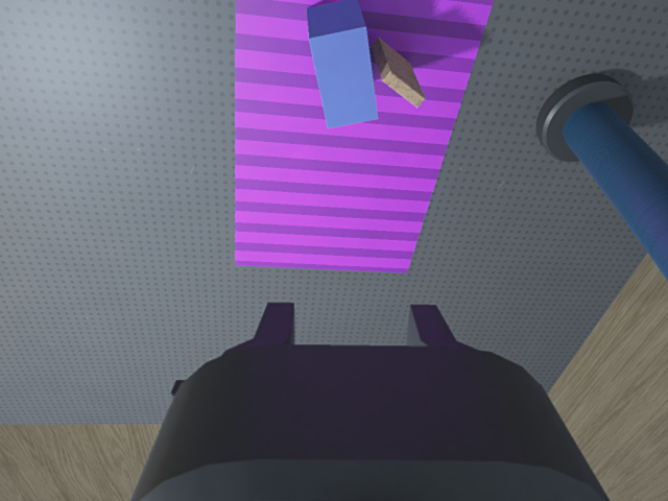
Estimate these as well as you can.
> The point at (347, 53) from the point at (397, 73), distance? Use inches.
1.8
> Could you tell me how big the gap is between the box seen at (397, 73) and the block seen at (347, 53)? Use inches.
0.3
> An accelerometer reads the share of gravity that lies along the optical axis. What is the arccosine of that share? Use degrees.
43
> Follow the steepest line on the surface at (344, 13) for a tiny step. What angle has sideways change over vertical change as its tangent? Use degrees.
0
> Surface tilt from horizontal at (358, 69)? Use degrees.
0
